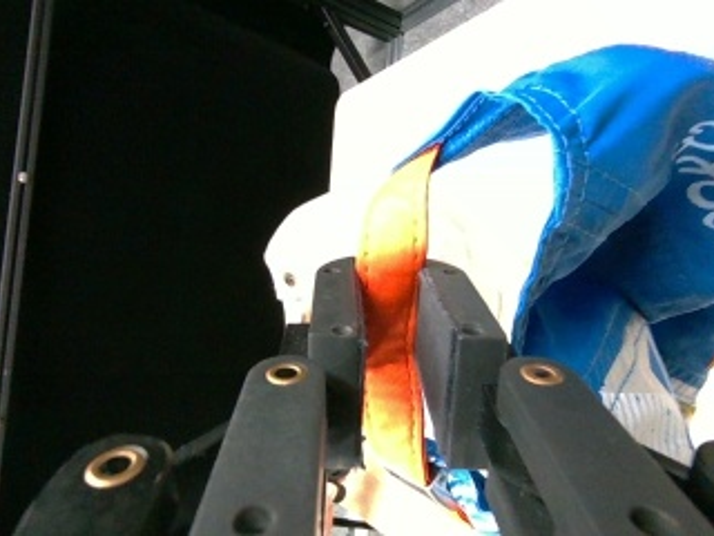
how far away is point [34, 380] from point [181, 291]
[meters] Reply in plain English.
The distance from point [181, 291] to point [34, 380] is 0.38 m.

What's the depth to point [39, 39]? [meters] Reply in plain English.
Judging by eye, point [39, 39] is 1.08 m from the camera.

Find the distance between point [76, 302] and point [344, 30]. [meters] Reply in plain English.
From point [76, 302] to point [344, 30] it is 1.15 m.

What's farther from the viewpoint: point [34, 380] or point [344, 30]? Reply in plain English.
Measured from the camera, the farther of point [34, 380] and point [344, 30] is point [344, 30].

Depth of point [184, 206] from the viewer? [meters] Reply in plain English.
The camera depth at point [184, 206] is 1.28 m.

